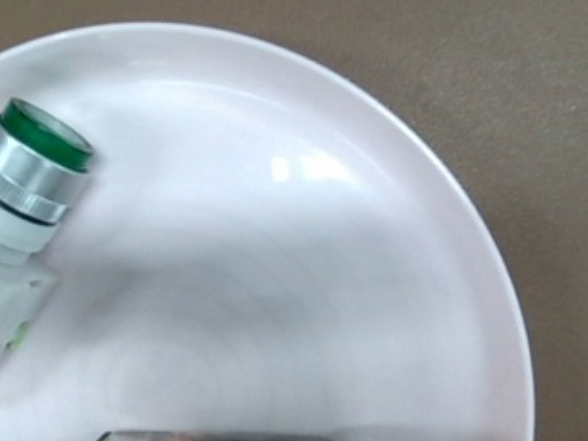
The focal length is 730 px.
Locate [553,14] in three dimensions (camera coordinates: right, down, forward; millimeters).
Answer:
(62, -49, 181)

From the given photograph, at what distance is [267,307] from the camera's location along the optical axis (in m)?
0.19

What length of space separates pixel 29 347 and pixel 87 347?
0.055ft

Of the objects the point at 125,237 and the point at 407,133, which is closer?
the point at 407,133

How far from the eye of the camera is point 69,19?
19.2cm

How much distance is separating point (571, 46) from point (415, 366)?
0.284 ft

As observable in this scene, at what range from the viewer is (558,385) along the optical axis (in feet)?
0.60

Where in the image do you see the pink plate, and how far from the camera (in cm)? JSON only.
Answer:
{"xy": [422, 199], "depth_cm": 17.4}

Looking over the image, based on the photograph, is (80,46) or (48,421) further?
(48,421)

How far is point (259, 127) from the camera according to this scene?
7.18 inches

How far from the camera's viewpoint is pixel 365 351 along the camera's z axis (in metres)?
0.18

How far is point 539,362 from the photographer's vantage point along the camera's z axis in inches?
7.23

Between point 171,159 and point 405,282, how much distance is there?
0.07 meters

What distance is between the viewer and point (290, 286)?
0.19 m

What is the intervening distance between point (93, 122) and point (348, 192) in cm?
6.7

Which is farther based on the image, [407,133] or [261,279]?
[261,279]

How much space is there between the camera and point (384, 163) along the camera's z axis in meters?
0.18

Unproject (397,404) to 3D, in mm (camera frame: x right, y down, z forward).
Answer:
(26, 47, 184)
